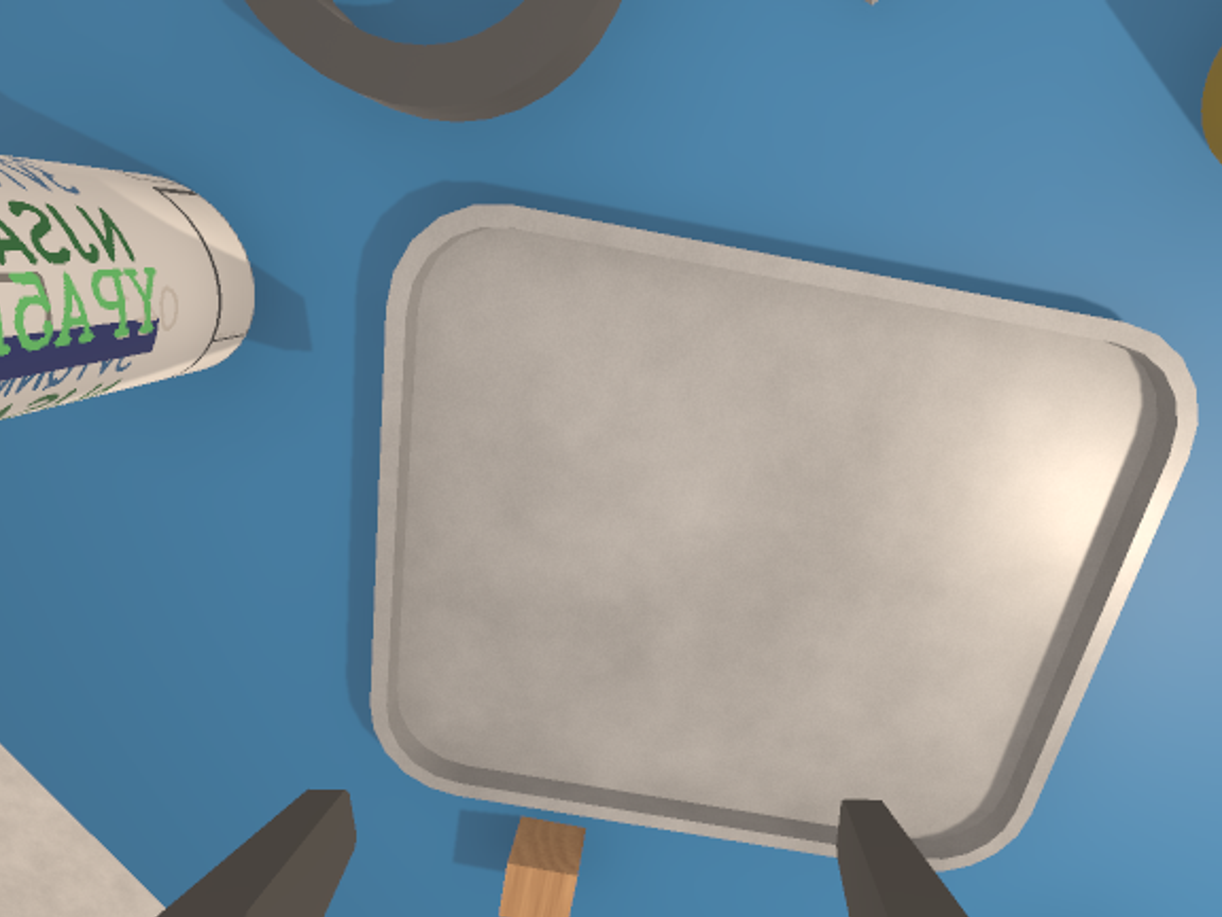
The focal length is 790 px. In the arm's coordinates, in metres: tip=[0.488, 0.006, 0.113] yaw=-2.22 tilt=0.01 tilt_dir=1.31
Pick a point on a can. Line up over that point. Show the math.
Can: at (51, 285)
Where the gripper would land: (643, 525)
Gap right in the picture ≈ -0.112 m
Gap up in the picture ≈ 0.075 m
Picture right, in the arm's axes = (cos(yaw), sin(yaw)) = (cos(-2.22), sin(-2.22)) = (-0.605, -0.797)
Picture up, in the arm's axes = (-sin(yaw), cos(yaw)) = (0.797, -0.605)
Move = gap right * picture right + gap up * picture up = -0.112 * (-0.605, -0.797) + 0.075 * (0.797, -0.605) = (0.128, 0.044) m
New position = tip + move = (0.488, 0.006) + (0.128, 0.044) = (0.616, 0.050) m
Distance to move = sqrt(0.128^2 + 0.044^2) = 0.135 m
Already lined up (within 0.02 m)? 0.135 >= 0.02, so no
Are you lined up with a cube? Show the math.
Cube: at (542, 871)
Where the gripper would land: (643, 525)
Gap right in the picture ≈ -0.035 m
Gap up in the picture ≈ -0.122 m
Picture right, in the arm's axes = (cos(yaw), sin(yaw)) = (cos(-2.22), sin(-2.22)) = (-0.605, -0.797)
Picture up, in the arm's axes = (-sin(yaw), cos(yaw)) = (0.797, -0.605)
Move = gap right * picture right + gap up * picture up = -0.035 * (-0.605, -0.797) + (-0.122) * (0.797, -0.605) = (-0.076, 0.102) m
New position = tip + move = (0.488, 0.006) + (-0.076, 0.102) = (0.412, 0.108) m
Distance to move = sqrt((-0.076)^2 + 0.102^2) = 0.127 m
Lined up (within 0.02 m)? 0.127 >= 0.02, so no
